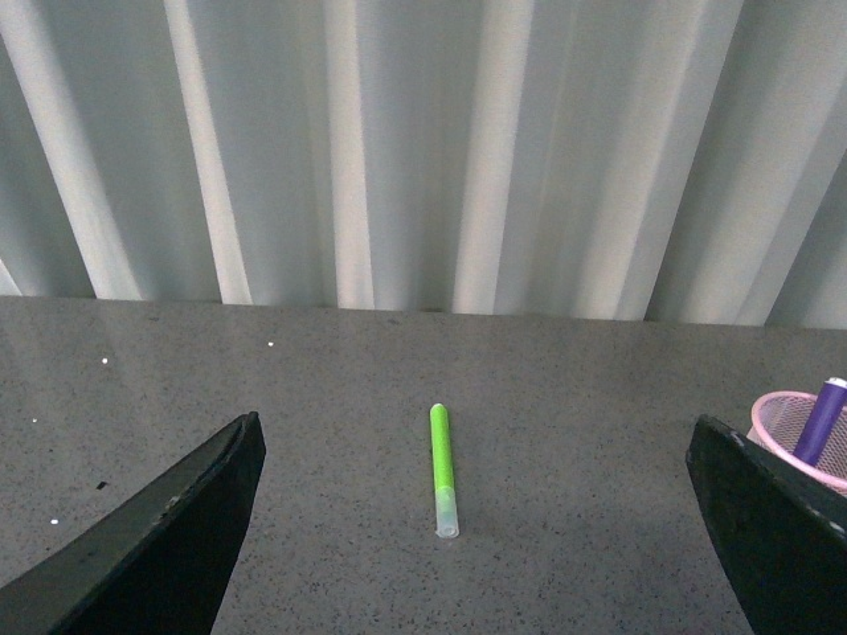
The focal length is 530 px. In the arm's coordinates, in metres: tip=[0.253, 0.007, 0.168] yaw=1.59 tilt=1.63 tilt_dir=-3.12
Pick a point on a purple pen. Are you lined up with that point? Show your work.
Purple pen: pixel (830, 402)
Going straight down, the gripper lands: below the picture
Error right in the picture ≈ 0.295 m
Error up in the picture ≈ 0.237 m
Picture right, in the arm's axes = (cos(yaw), sin(yaw)) = (cos(1.59), sin(1.59)) = (-0.019, 1.000)
Picture up, in the arm's axes = (-sin(yaw), cos(yaw)) = (-1.000, -0.019)
Move = error right × picture right + error up × picture up = 0.295 × (-0.019, 1.000) + 0.237 × (-1.000, -0.019) = (-0.243, 0.290) m
Target = tip + move = (0.253, 0.007) + (-0.243, 0.290) = (0.010, 0.297) m
Length of the move = √((-0.243)² + 0.290²) = 0.378 m
Lined up (within 0.02 m)? 0.378 ≥ 0.02, so no
